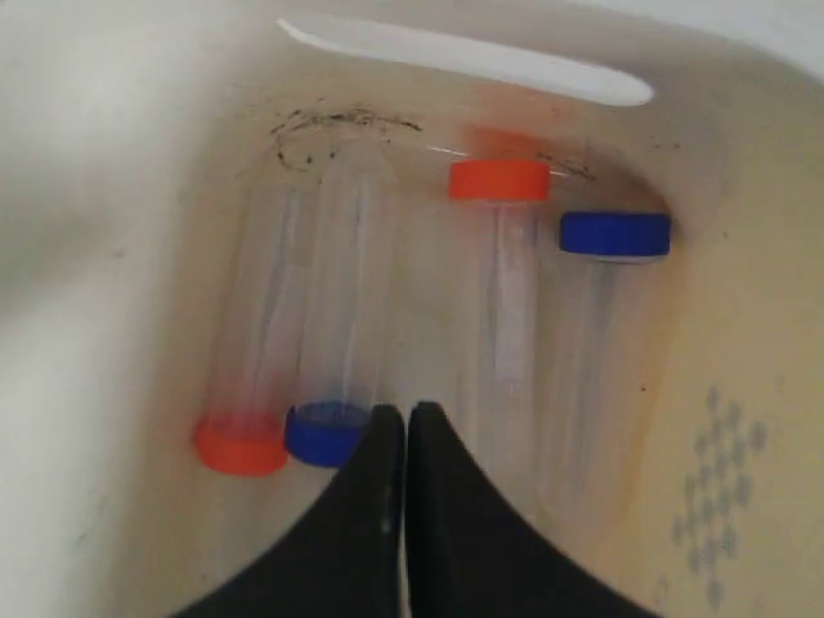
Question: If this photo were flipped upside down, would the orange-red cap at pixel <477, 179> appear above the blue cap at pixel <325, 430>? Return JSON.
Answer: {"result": "no"}

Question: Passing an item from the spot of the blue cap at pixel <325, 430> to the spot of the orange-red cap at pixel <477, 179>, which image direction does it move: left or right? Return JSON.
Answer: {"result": "right"}

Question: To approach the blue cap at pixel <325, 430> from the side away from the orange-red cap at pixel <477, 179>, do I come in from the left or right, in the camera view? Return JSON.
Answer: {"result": "left"}

